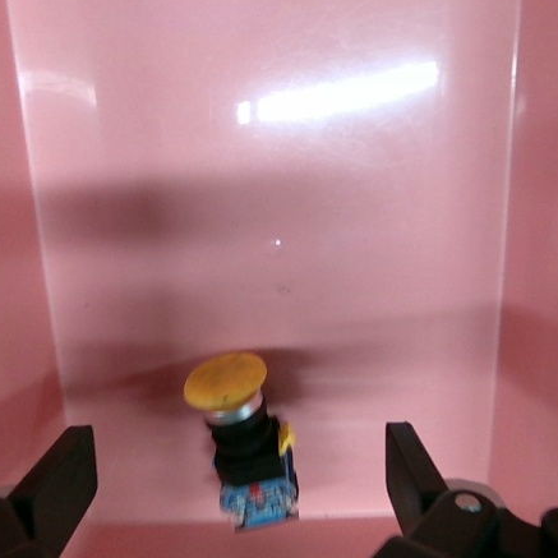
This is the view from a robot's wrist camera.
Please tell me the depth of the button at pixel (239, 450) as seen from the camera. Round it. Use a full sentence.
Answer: The button at pixel (239, 450) has a depth from the camera of 22 centimetres.
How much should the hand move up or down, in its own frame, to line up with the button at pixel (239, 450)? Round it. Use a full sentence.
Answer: In the gripper frame, the vertical correction needed to align with the button at pixel (239, 450) is 3 centimetres down.
